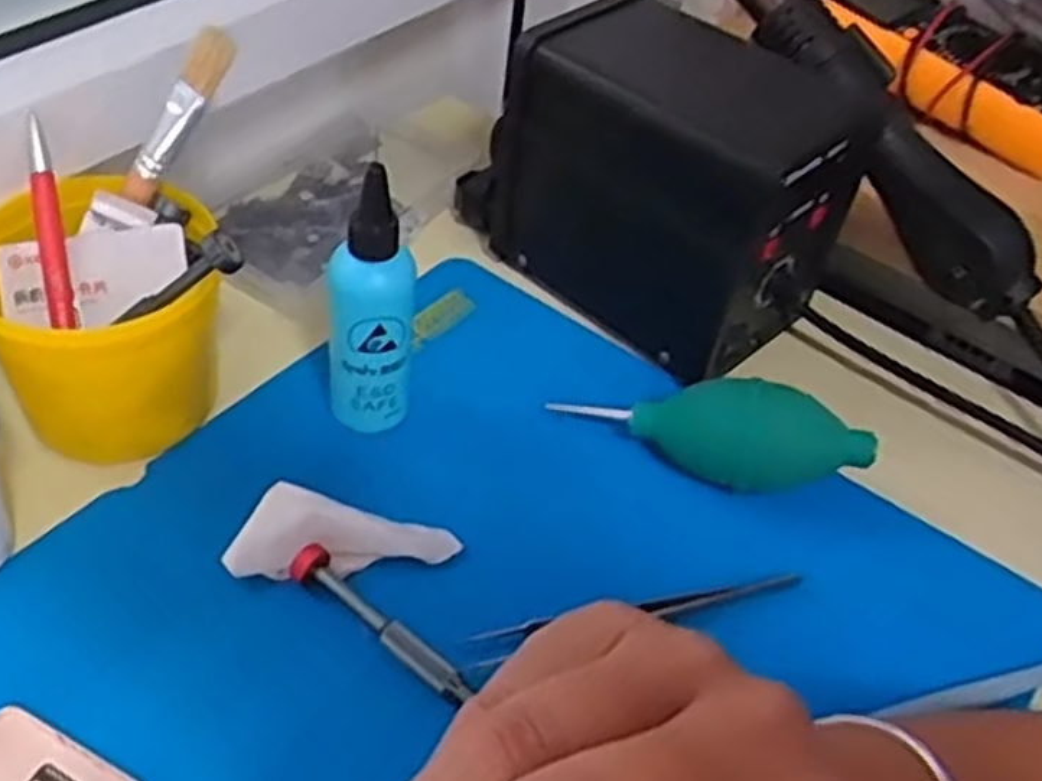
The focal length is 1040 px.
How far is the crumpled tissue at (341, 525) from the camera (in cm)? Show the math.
Opposite edges: (228, 545), (463, 545)
Real size ≈ 10.0 cm
Size in the image = 463 - 228 = 235 px
Distance = focal length · real size / size in the image = 1040 · 10.0 / 235 = 44.3 cm
